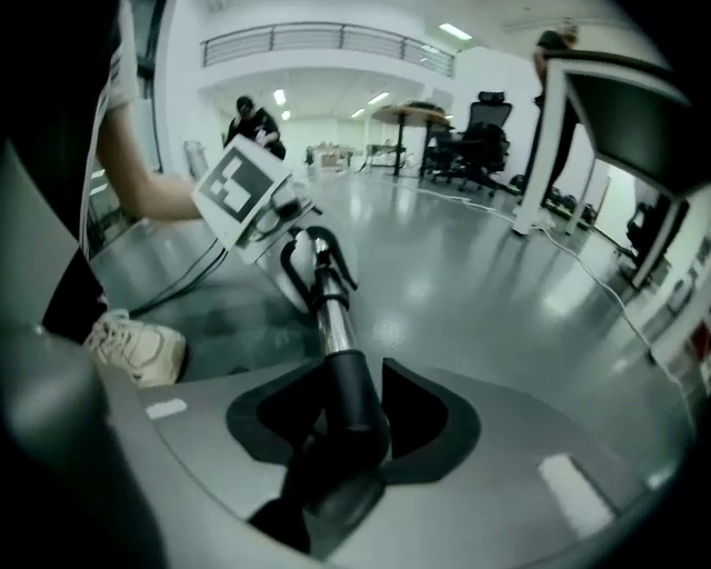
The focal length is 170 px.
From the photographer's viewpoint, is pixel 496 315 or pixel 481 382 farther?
pixel 496 315

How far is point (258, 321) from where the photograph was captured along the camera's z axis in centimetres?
22.3

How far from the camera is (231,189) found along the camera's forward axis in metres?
0.140

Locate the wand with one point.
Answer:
(330,317)

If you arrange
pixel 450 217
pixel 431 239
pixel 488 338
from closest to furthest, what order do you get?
1. pixel 488 338
2. pixel 431 239
3. pixel 450 217

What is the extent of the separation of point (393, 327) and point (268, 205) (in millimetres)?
209

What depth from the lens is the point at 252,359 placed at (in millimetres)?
178

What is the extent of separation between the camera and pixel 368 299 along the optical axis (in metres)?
0.260

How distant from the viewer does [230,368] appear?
0.545ft

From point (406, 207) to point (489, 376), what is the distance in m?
0.677

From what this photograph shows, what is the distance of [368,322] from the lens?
0.225m

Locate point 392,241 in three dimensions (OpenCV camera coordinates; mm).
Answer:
(94, -95, 420)

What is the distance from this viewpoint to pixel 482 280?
11.59 inches

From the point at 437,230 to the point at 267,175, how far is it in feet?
1.595

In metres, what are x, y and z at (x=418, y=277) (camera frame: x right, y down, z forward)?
(0.116, -0.003, 0.304)

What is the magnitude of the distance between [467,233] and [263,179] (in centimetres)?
56.4

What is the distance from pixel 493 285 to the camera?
0.931 feet

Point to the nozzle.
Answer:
(350, 396)
